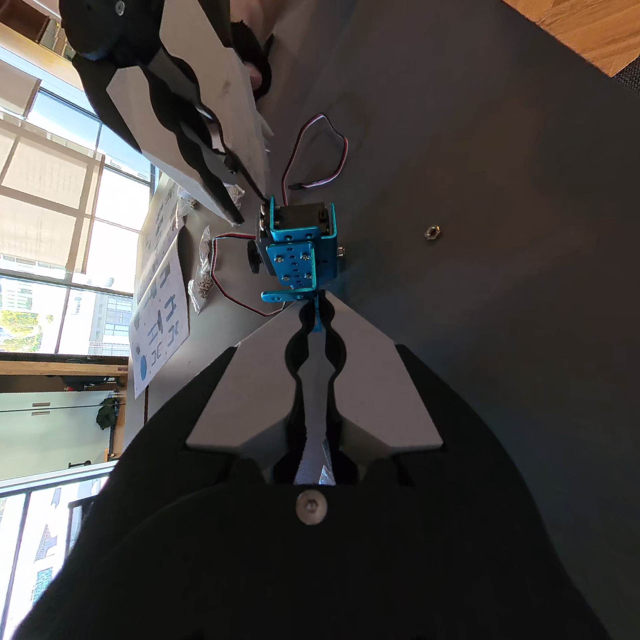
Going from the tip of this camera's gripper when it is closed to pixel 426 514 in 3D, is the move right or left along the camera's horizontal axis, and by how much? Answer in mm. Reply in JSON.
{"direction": "right", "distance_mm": 20}

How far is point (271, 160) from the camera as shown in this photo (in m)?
0.261

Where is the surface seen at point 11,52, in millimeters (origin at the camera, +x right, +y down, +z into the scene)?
(-3868, -3354, 3370)

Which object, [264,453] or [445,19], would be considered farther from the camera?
[445,19]

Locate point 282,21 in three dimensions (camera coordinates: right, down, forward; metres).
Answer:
(-0.041, -0.321, 0.289)

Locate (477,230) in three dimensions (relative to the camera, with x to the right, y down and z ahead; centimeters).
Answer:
(6.9, -3.9, 11.8)

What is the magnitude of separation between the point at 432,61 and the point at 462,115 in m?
0.046

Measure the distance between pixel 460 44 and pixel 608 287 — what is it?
0.140m

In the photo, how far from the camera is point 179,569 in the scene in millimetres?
43

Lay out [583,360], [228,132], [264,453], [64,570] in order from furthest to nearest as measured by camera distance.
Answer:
[228,132] > [583,360] > [264,453] > [64,570]

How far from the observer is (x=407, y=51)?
0.160m

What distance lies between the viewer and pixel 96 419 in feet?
13.624

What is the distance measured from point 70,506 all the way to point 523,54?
262.4 centimetres

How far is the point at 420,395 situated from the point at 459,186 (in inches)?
4.13

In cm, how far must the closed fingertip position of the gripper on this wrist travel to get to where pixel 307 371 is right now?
5.9

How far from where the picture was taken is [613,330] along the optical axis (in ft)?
0.279

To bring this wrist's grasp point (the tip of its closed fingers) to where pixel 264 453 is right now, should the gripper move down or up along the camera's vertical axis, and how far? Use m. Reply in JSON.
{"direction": "down", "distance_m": 0.048}

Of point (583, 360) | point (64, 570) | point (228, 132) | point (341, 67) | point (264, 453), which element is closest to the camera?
point (64, 570)

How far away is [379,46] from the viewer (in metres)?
0.177

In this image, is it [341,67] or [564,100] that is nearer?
[564,100]

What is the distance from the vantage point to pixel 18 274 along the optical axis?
115.80 inches

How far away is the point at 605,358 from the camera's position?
85 millimetres

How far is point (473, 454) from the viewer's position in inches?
2.46

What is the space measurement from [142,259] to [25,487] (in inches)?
116.12

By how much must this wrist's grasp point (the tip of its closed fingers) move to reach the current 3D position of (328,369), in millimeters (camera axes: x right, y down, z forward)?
(6, 45, 17)

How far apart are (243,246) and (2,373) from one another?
387.0cm

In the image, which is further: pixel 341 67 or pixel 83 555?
pixel 341 67
